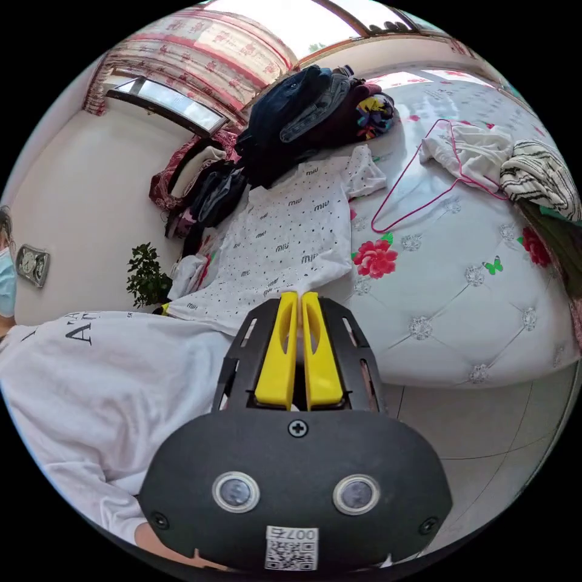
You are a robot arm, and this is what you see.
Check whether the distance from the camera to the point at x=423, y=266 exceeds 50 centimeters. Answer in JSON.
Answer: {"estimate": false}
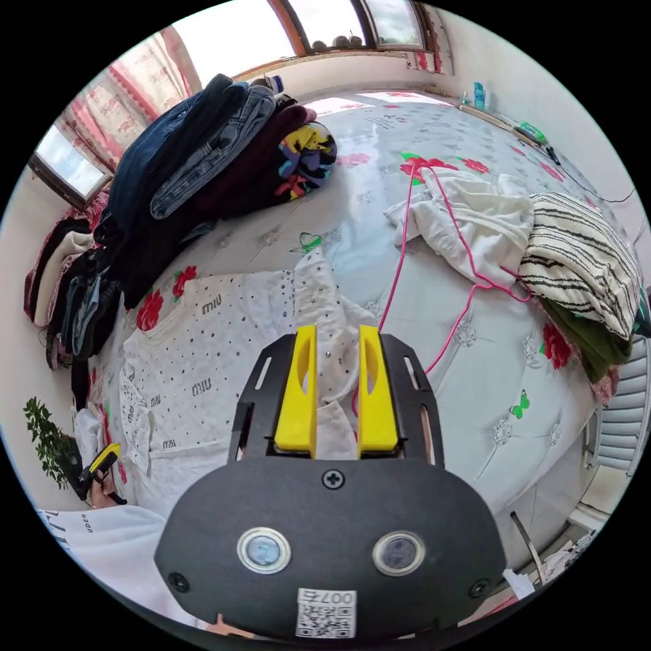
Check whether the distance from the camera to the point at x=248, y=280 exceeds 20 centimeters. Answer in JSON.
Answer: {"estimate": true}
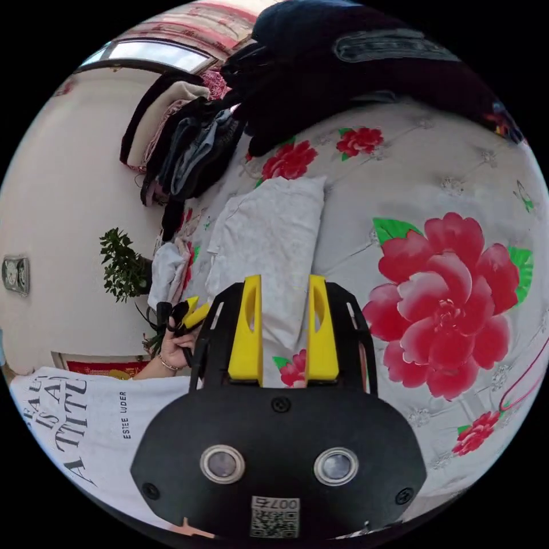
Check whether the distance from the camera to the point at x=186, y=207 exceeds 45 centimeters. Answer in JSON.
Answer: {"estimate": true}
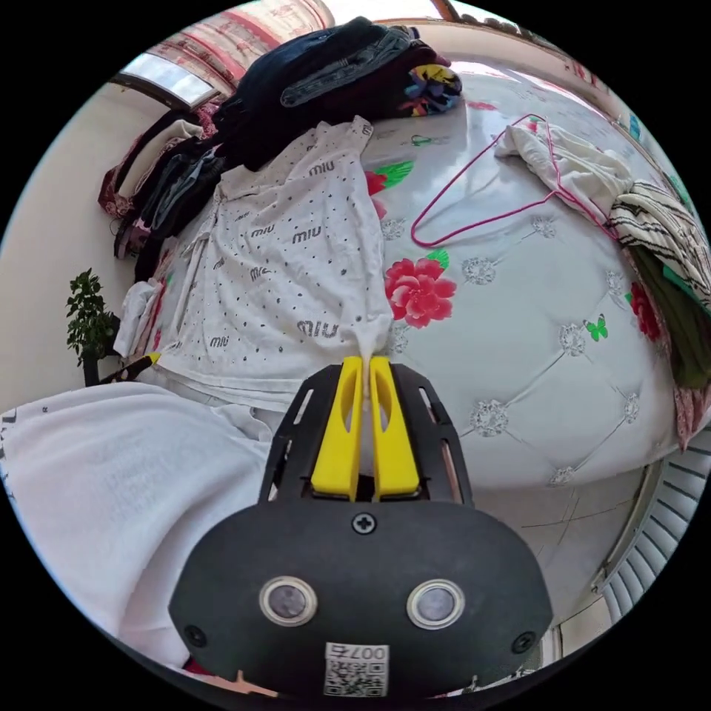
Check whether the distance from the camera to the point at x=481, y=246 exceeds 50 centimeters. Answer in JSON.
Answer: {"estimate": false}
